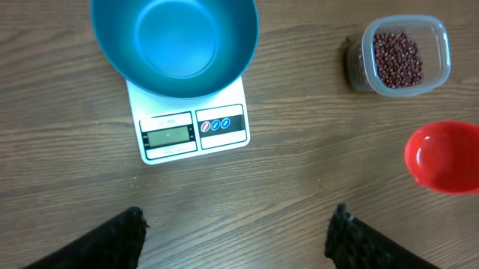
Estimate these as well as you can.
<question>left or right of the gripper, the blue bowl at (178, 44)?</question>
<answer>left</answer>
<question>Do I correct left or right to get aligned with the white scale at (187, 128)?</question>
<answer>left</answer>
<question>Give me the depth of the white scale. A rough figure will do.</question>
<answer>around 328 mm</answer>
